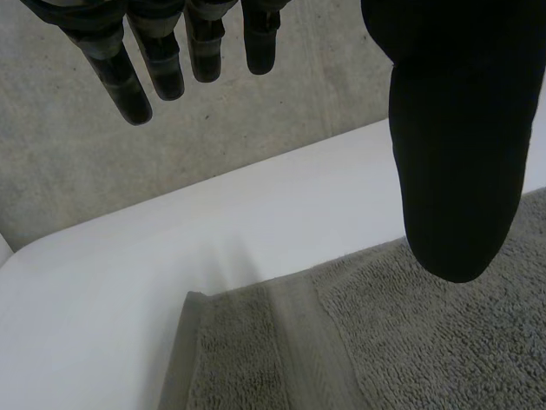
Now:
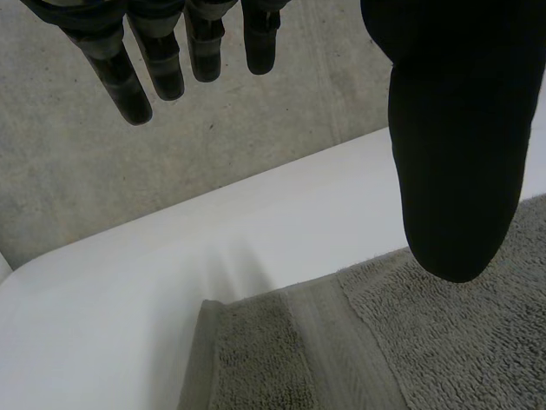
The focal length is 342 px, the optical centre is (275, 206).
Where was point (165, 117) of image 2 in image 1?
[162, 108]
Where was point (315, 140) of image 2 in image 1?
[307, 132]
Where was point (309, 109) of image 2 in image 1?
[302, 103]
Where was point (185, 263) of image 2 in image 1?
[180, 250]
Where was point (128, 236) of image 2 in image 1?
[125, 222]
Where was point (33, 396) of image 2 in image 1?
[41, 368]
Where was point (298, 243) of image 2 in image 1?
[286, 234]
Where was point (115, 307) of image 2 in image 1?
[114, 289]
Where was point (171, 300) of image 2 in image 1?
[167, 284]
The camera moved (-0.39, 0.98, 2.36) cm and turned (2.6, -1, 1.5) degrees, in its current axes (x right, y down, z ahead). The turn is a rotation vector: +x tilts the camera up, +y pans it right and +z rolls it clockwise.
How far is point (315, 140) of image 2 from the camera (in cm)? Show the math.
In image 1: (307, 132)
Lens distortion: small
Without the rotation = (307, 132) rotated by (-2.6, 1, -1.5) degrees = (311, 147)
Shift in y = 147 - 140 = 7 px, too small to triangulate
Estimated depth: about 60.7 cm
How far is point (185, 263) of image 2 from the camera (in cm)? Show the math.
In image 1: (180, 250)
Lens distortion: small
Without the rotation = (180, 250) rotated by (-2.6, 1, -1.5) degrees = (187, 268)
Shift in y = 268 - 263 = 5 px, too small to triangulate
Estimated depth: about 37.9 cm
